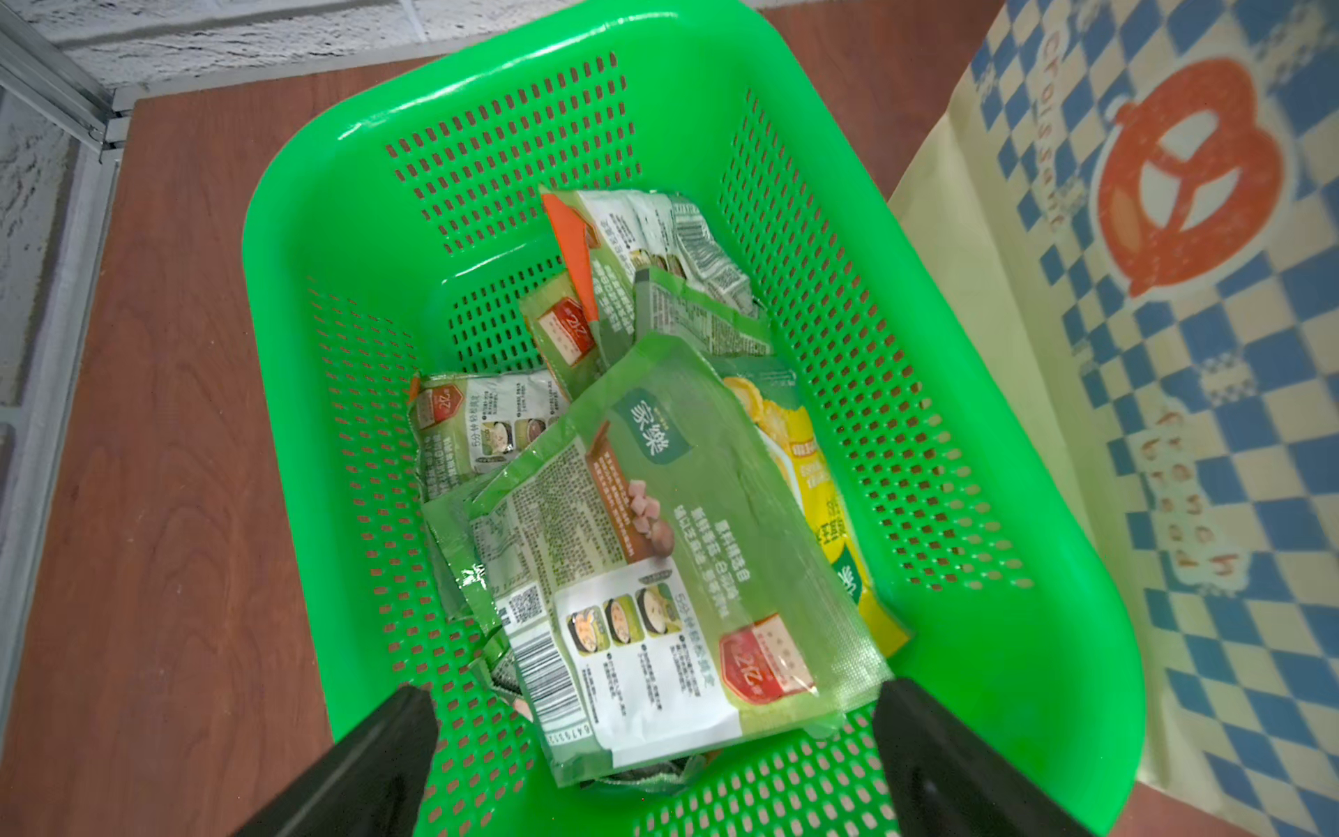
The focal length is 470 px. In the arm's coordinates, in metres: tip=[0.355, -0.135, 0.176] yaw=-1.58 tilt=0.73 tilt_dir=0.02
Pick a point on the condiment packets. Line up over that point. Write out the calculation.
Condiment packets: pixel (653, 552)
Going straight down, the gripper lands at: (666, 637)
Gap right in the picture ≈ -0.005 m
Gap up in the picture ≈ 0.028 m
Picture right, in the arm's axes = (cos(yaw), sin(yaw)) = (cos(-1.58), sin(-1.58)) = (-0.009, -1.000)
Picture up, in the arm's axes = (-sin(yaw), cos(yaw)) = (1.000, -0.009)
Move = gap right × picture right + gap up × picture up = -0.005 × (-0.009, -1.000) + 0.028 × (1.000, -0.009) = (0.028, 0.005) m
Goal = tip + move = (0.355, -0.135) + (0.028, 0.005) = (0.383, -0.130) m
Length of the move = √(0.028² + 0.005²) = 0.028 m
Lined up already (within 0.02 m)? 0.028 ≥ 0.02, so no
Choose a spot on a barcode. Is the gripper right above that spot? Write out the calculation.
Barcode: pixel (538, 671)
Going straight down, the gripper lands at: (666, 637)
Gap right in the picture ≈ -0.055 m
Gap up in the picture ≈ -0.017 m
Picture right, in the arm's axes = (cos(yaw), sin(yaw)) = (cos(-1.58), sin(-1.58)) = (-0.009, -1.000)
Picture up, in the arm's axes = (-sin(yaw), cos(yaw)) = (1.000, -0.009)
Move = gap right × picture right + gap up × picture up = -0.055 × (-0.009, -1.000) + (-0.017) × (1.000, -0.009) = (-0.017, 0.055) m
Goal = tip + move = (0.355, -0.135) + (-0.017, 0.055) = (0.338, -0.080) m
Length of the move = √((-0.017)² + 0.055²) = 0.058 m
Lined up (within 0.02 m)? 0.058 ≥ 0.02, so no
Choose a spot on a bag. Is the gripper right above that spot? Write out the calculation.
Bag: pixel (1016, 378)
Going straight down, the gripper lands at: (666, 637)
Gap right in the picture ≈ 0.146 m
Gap up in the picture ≈ 0.092 m
Picture right, in the arm's axes = (cos(yaw), sin(yaw)) = (cos(-1.58), sin(-1.58)) = (-0.009, -1.000)
Picture up, in the arm's axes = (-sin(yaw), cos(yaw)) = (1.000, -0.009)
Move = gap right × picture right + gap up × picture up = 0.146 × (-0.009, -1.000) + 0.092 × (1.000, -0.009) = (0.091, -0.147) m
Goal = tip + move = (0.355, -0.135) + (0.091, -0.147) = (0.446, -0.282) m
Length of the move = √(0.091² + (-0.147)²) = 0.173 m
Lined up (within 0.02 m)? 0.173 ≥ 0.02, so no
